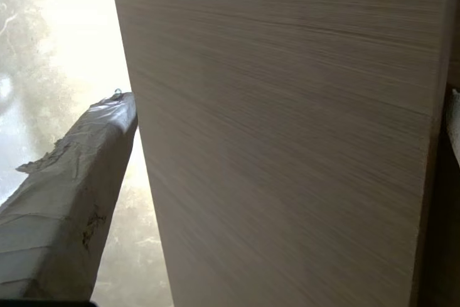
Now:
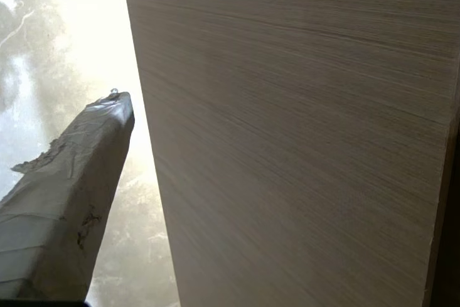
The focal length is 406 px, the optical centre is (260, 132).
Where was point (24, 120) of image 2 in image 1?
[8, 124]
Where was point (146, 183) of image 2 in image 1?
[135, 186]
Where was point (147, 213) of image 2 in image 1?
[137, 217]
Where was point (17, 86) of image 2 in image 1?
[1, 90]
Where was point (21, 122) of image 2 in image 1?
[5, 126]
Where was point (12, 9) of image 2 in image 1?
out of view
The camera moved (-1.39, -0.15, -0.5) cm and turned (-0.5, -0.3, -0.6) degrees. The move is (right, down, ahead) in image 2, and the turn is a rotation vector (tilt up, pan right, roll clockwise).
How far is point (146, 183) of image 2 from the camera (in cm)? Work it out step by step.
Match in image 1: (135, 186)
Lens distortion: small
With the camera's turn undone = (135, 186) rotated by (0.5, 0.3, 0.6) degrees = (137, 181)
Shift in x = 137 - 146 = -9 px, too small to triangulate
Depth: about 64.7 cm
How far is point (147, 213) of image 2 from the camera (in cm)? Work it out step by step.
Match in image 1: (137, 217)
Lens distortion: small
With the camera's turn undone = (137, 217) rotated by (0.5, 0.3, 0.6) degrees = (139, 212)
Shift in x = 139 - 147 = -8 px, too small to triangulate
Depth: about 66.3 cm
